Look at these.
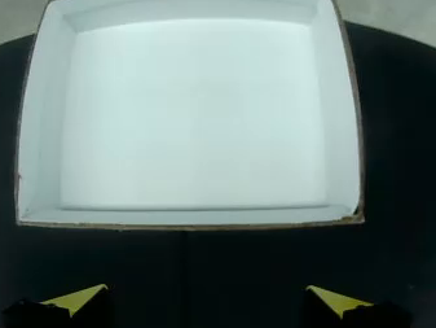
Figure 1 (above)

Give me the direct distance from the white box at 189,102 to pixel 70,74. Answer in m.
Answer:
about 0.194 meters
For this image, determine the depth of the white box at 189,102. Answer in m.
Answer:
about 0.359 meters
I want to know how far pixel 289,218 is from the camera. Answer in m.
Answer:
about 0.271 meters
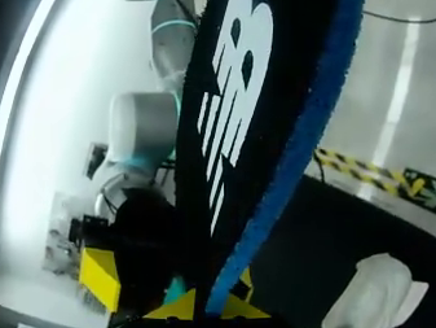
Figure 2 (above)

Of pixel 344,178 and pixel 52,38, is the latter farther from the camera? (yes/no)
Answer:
yes
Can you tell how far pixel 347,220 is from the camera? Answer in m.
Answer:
about 0.457 meters
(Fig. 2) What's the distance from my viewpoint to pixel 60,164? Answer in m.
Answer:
about 2.768 meters
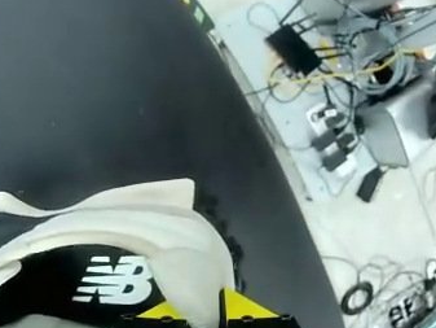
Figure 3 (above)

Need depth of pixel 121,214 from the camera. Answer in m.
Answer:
about 0.109 meters
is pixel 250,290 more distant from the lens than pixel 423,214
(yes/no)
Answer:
no
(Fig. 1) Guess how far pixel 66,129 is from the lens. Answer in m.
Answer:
about 0.351 meters
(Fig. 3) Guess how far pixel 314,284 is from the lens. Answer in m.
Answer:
about 0.307 meters
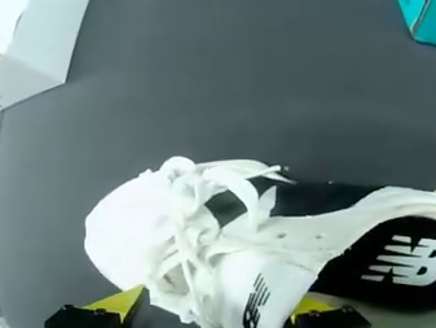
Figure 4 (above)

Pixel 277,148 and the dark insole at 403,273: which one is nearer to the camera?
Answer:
the dark insole at 403,273
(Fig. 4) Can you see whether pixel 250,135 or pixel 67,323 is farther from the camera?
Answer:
pixel 250,135
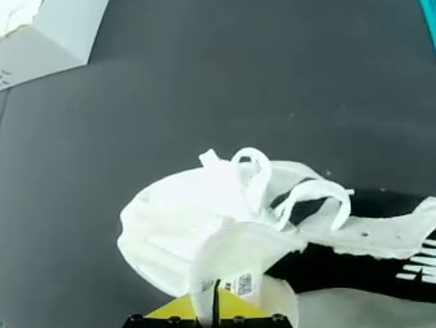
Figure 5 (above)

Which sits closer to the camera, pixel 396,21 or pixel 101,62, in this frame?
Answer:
pixel 396,21
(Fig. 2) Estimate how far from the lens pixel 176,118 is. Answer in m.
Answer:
about 0.383 meters
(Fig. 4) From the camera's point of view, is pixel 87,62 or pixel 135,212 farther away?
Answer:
pixel 87,62
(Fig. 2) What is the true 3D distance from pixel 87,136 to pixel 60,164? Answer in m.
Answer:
about 0.465 meters
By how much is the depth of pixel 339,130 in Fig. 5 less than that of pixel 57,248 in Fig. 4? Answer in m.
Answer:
0.062 meters
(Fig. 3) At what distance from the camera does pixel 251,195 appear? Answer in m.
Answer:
about 0.294 meters
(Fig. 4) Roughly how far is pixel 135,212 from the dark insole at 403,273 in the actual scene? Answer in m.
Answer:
about 0.173 meters
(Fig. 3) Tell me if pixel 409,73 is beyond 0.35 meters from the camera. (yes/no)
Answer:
yes
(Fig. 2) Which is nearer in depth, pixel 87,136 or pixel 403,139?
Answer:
pixel 403,139
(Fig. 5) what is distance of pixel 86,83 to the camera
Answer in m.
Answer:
about 0.285 meters
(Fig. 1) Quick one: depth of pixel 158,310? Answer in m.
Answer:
about 0.333 meters
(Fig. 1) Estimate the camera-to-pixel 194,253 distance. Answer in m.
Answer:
about 0.342 meters
